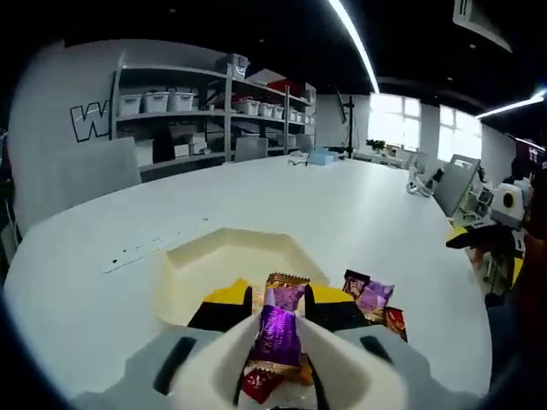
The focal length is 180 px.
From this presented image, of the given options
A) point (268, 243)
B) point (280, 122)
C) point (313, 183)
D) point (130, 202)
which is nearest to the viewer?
point (268, 243)

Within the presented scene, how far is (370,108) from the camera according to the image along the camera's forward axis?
441.1 centimetres

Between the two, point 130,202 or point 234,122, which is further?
point 234,122

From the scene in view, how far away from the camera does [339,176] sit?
863mm

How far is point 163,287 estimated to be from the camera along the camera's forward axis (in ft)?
0.557

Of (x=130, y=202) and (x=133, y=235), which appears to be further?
(x=130, y=202)

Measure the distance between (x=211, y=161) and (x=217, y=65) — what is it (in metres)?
1.558

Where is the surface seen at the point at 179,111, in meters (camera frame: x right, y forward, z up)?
(-1.003, 1.594, 0.992)

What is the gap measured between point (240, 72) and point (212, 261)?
2751 millimetres

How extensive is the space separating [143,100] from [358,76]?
4.843 meters

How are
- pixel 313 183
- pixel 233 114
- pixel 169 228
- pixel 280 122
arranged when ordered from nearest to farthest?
pixel 169 228
pixel 313 183
pixel 233 114
pixel 280 122

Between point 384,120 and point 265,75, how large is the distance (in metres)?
3.621

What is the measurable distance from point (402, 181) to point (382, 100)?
16.593ft

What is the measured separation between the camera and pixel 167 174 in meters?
2.305

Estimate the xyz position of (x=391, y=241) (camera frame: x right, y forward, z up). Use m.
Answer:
(0.241, 0.316, -0.074)

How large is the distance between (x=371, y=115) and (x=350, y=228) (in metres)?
5.651

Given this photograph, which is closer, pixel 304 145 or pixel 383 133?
pixel 304 145

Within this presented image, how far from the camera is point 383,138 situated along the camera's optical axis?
4464mm

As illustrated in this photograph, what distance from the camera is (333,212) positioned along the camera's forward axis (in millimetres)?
454

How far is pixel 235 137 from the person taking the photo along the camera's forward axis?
3.000 metres

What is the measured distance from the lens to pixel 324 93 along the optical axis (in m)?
4.862

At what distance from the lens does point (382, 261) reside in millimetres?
259

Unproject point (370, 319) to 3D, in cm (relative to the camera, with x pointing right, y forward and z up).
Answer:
(10.0, 14.5, -11.9)
